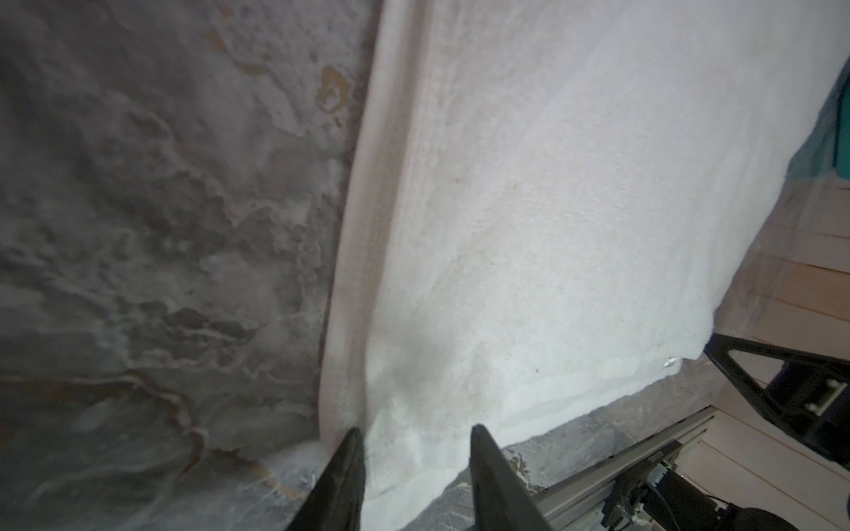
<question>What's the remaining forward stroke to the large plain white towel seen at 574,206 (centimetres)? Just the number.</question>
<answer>4.1</answer>
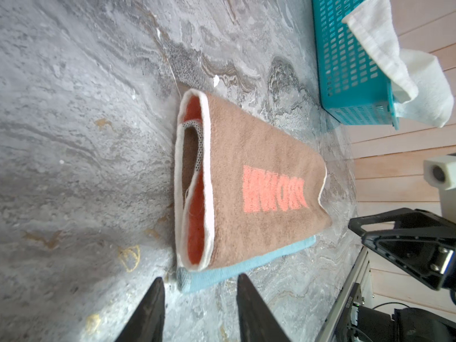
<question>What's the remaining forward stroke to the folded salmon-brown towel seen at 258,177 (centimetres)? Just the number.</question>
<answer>9.1</answer>
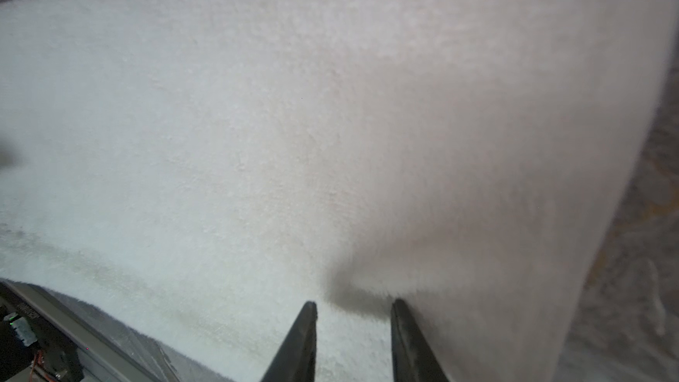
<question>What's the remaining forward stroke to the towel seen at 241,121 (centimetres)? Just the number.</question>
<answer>4.0</answer>
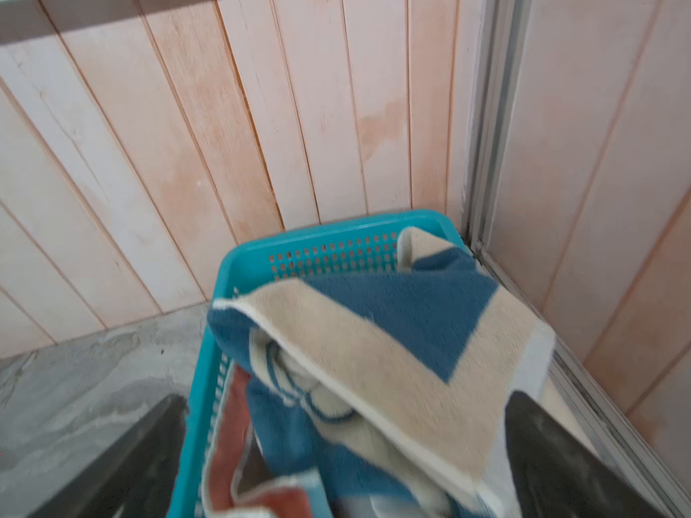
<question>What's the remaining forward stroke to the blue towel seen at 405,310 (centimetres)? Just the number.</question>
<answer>14.4</answer>
